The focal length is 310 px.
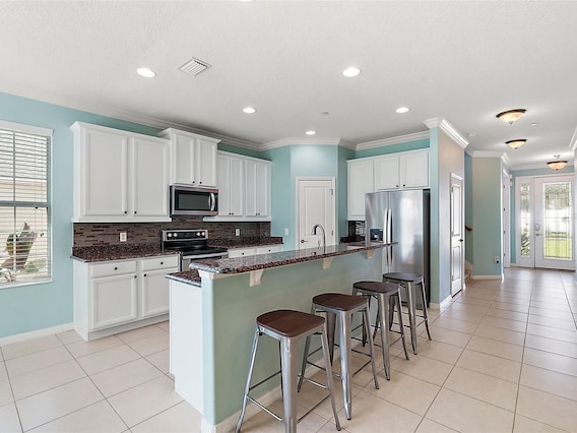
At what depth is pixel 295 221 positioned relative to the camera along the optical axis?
17.3 feet

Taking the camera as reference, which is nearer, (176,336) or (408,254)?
(176,336)

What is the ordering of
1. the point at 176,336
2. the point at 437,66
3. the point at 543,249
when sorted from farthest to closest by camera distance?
the point at 543,249 → the point at 437,66 → the point at 176,336

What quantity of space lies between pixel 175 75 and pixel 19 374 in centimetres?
291

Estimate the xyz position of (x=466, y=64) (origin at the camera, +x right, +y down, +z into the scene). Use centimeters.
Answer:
(154, -132, 269)

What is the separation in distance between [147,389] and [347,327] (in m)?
1.58

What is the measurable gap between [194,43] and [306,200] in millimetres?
3324

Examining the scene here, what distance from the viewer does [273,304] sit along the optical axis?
2.25m

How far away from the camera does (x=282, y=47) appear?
241cm

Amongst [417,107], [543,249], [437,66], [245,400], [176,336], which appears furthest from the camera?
[543,249]

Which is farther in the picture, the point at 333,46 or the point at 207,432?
the point at 333,46

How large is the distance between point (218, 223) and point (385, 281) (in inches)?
114

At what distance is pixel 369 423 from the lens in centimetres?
195

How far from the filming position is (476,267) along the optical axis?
6500mm

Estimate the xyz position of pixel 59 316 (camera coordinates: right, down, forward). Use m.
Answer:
(-2.58, 1.13, 3.43)

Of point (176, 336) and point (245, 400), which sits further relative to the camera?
point (176, 336)

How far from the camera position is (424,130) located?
4716 millimetres

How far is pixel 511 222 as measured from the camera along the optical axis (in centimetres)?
808

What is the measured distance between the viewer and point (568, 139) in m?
5.35

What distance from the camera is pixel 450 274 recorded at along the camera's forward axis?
4.90 m

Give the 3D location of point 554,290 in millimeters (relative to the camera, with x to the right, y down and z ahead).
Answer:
(4665, 1295, 5467)

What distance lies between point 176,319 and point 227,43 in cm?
209

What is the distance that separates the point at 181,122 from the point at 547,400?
475 centimetres
